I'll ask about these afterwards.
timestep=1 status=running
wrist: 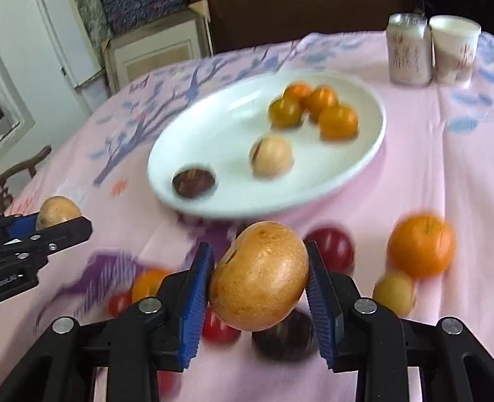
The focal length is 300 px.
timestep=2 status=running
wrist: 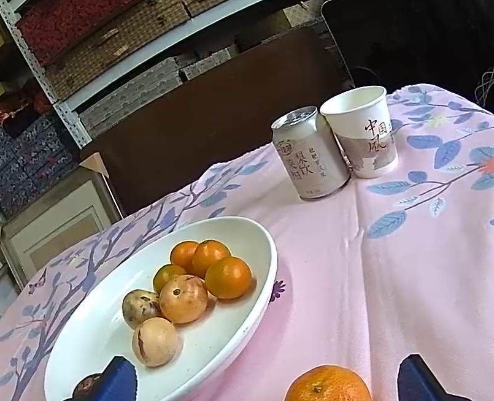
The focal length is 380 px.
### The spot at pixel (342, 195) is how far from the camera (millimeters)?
The spot at pixel (342, 195) sits about 393 mm away.

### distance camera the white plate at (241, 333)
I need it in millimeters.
That's 231 mm.

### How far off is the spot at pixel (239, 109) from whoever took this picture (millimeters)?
I'd estimate 1165 mm.

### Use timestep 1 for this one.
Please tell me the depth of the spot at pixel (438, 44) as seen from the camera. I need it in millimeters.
It's 279 mm away.

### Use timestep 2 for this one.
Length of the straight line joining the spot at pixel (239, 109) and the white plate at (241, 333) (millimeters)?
Just about 1006 mm.

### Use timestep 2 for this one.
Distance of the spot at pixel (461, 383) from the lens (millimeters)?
Maybe 154 mm.

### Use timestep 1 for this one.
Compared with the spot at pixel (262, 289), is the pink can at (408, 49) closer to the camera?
No.

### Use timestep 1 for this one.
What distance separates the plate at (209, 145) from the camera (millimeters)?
356 mm from the camera.

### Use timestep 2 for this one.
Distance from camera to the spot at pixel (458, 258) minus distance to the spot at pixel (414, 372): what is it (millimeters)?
Around 133 mm deeper.

